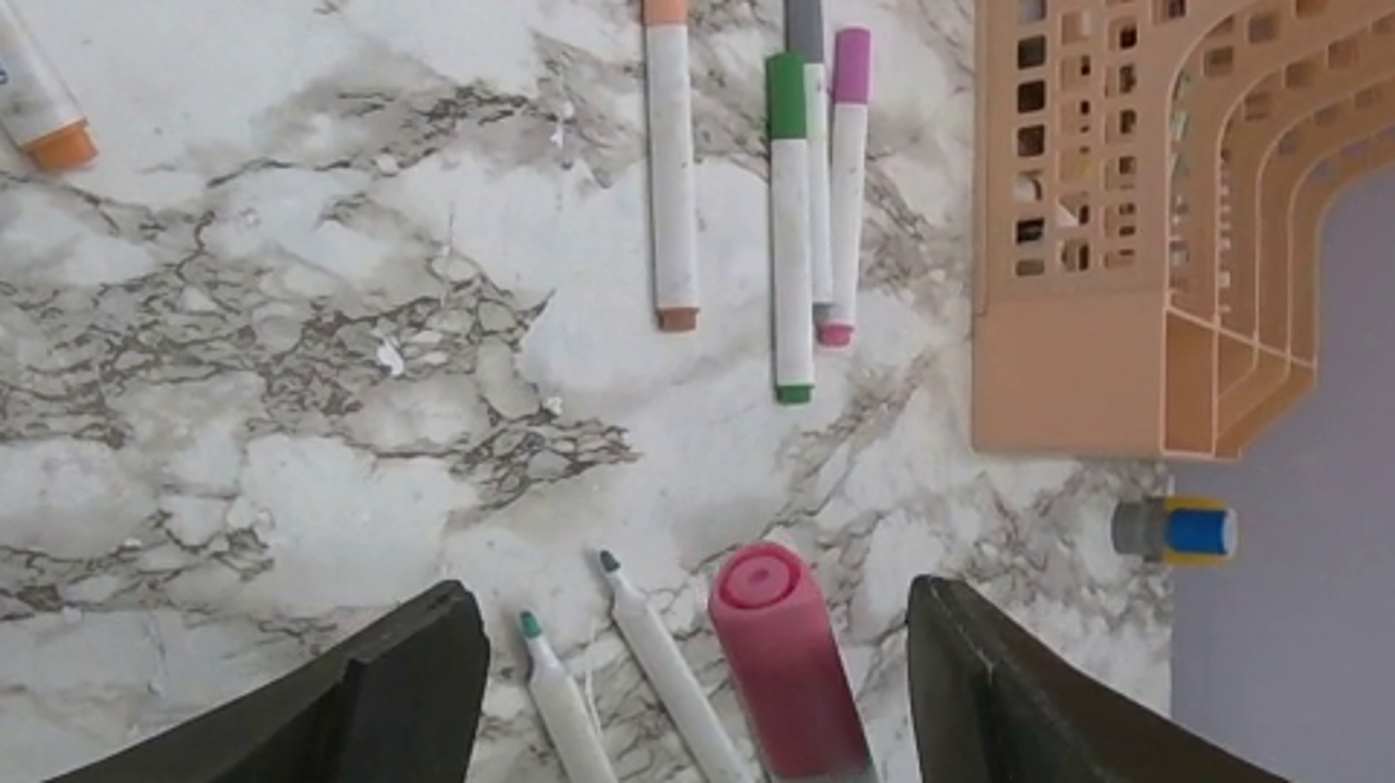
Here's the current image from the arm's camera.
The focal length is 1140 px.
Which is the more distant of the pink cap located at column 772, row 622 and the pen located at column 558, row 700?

The pen.

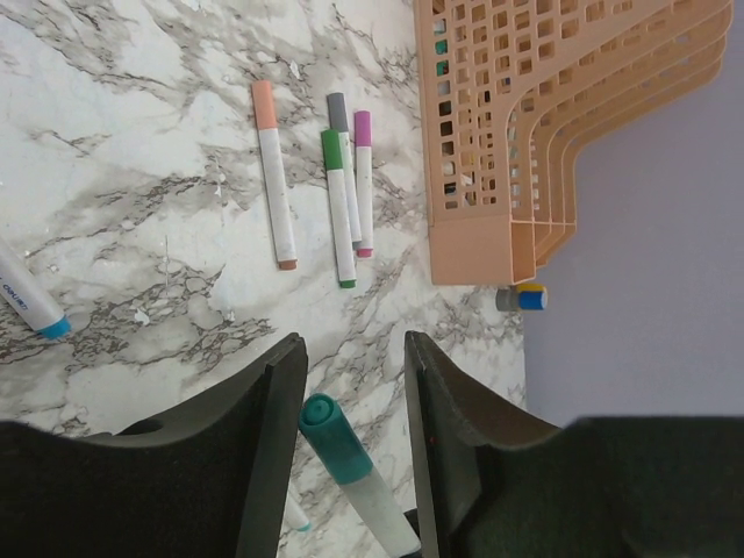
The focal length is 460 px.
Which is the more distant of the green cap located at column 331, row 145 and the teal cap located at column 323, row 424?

The green cap.

